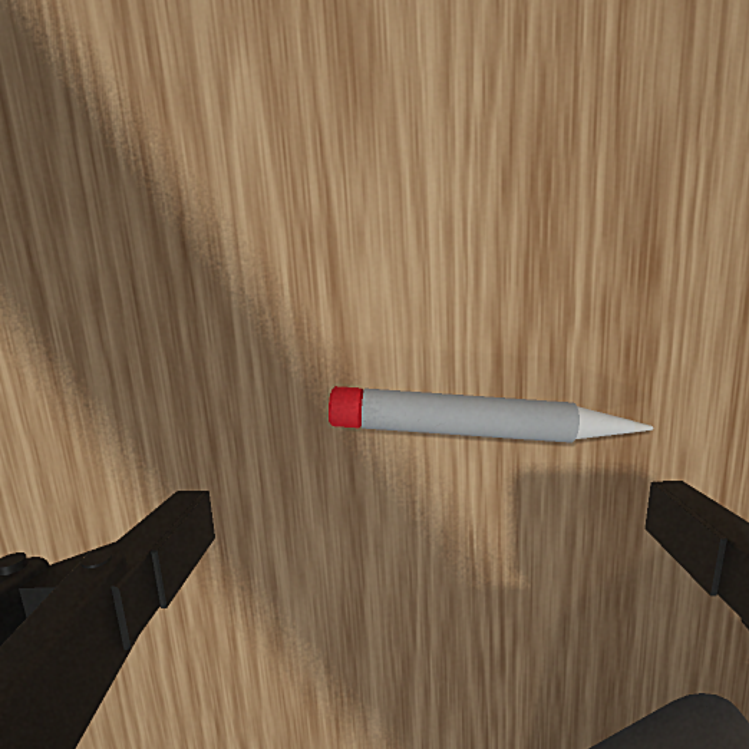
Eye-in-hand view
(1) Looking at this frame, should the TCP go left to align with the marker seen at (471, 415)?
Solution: no
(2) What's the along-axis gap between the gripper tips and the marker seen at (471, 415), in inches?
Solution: 1.5 inches ahead.
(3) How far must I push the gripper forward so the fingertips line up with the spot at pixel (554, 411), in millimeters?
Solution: 38 millimeters ahead.
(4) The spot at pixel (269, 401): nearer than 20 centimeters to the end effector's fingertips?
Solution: yes
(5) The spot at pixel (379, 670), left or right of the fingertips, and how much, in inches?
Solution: Should be 0.6 inches left.
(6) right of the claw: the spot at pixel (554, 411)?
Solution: yes
